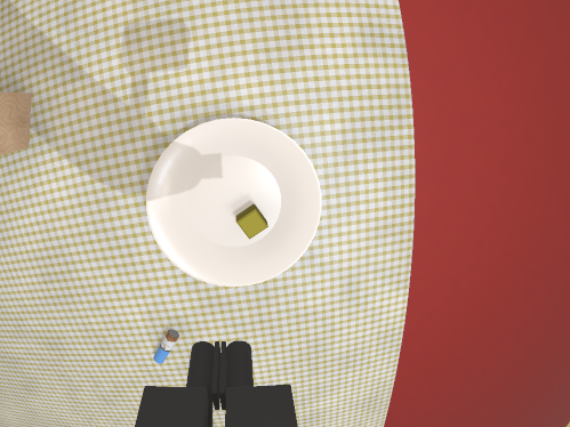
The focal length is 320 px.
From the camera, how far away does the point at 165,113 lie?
26.9cm

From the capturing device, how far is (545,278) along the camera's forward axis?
60.81 inches

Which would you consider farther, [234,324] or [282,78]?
[234,324]

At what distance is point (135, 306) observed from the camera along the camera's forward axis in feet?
1.059

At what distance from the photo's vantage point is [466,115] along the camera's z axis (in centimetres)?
115.2

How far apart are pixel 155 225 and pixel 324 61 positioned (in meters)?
0.219

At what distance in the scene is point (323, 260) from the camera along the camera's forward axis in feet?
1.107

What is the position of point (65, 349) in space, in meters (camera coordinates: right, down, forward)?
(-0.288, 0.182, 0.329)

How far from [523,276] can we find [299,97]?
1.895 metres

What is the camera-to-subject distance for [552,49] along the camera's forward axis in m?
1.110

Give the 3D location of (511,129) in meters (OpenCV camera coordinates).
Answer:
(1.052, -0.389, 1.202)

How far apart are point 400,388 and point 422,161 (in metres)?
1.283

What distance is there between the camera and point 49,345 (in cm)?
32.4

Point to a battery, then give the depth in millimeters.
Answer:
(166, 346), 328 millimeters

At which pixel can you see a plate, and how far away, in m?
[225, 187], 0.294 m

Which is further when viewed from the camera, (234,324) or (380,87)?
(234,324)

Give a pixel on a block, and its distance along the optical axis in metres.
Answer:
(251,220), 0.286 metres

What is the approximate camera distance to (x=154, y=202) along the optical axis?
0.273m

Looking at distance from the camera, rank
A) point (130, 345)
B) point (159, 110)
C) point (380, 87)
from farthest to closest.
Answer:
point (130, 345)
point (380, 87)
point (159, 110)

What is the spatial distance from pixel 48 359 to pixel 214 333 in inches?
10.10
